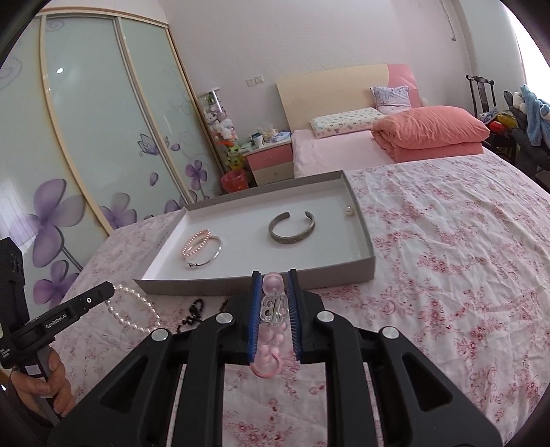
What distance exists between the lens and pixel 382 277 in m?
0.20

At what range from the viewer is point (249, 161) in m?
1.99

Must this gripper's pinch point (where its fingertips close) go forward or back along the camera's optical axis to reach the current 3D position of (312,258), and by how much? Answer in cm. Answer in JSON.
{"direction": "forward", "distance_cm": 12.1}

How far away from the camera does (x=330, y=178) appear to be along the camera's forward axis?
353 mm

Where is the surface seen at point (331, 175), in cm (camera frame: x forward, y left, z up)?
(35.0, -9.8, 8.1)

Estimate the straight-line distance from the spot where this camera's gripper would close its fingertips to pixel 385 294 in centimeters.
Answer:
12.3

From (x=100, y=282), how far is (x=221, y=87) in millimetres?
2193

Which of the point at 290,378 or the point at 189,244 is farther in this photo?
the point at 189,244

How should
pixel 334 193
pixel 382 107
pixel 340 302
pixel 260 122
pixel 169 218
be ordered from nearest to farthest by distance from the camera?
1. pixel 340 302
2. pixel 334 193
3. pixel 169 218
4. pixel 382 107
5. pixel 260 122

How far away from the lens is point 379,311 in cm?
16.7

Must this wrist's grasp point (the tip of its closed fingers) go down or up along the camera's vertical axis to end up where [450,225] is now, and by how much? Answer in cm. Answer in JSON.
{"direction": "up", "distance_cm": 3.3}

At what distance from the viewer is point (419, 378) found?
4.2 centimetres

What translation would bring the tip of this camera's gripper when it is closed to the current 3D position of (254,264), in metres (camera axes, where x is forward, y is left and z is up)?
(0.142, 0.027, -0.017)

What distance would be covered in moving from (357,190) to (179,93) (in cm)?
212.4

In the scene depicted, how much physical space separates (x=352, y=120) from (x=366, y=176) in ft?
4.94

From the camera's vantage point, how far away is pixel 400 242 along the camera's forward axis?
0.729ft

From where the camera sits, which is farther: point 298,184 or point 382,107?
point 382,107

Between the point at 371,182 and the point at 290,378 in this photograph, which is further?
the point at 371,182

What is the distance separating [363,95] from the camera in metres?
1.72

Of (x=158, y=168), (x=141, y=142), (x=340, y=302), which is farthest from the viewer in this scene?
(x=158, y=168)

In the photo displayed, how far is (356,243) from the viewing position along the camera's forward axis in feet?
0.80

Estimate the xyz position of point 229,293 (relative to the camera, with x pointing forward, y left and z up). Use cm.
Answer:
(23.4, 5.3, -8.2)

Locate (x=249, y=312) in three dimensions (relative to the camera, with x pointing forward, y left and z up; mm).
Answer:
(81, 10, -37)

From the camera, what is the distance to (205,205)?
0.42m

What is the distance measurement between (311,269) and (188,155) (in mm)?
1889

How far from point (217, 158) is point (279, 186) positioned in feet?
7.09
